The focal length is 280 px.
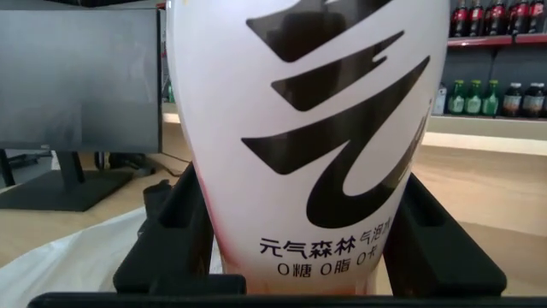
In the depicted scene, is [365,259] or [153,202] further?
[153,202]

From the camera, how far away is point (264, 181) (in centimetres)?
6.5

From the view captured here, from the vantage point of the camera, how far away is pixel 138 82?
544 millimetres

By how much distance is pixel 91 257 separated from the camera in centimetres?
31.3

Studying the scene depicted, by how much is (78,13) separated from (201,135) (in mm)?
652

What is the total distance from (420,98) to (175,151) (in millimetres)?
695

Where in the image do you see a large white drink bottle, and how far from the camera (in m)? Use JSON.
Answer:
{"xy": [308, 128], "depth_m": 0.058}

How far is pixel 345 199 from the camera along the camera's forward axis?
0.067 meters

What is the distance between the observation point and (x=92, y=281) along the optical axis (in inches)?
12.51

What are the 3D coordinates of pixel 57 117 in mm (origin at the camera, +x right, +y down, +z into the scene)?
(-443, -73, 573)

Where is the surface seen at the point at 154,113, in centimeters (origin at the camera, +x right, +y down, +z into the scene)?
(-23.1, -7.8, 54.5)

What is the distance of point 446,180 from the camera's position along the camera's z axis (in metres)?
0.479

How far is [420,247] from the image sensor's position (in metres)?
0.073

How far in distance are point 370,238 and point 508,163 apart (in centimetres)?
48.9

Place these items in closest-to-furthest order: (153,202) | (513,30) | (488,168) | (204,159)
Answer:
(204,159)
(153,202)
(488,168)
(513,30)

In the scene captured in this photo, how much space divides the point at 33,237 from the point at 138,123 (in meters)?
0.253

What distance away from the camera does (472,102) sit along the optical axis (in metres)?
1.539
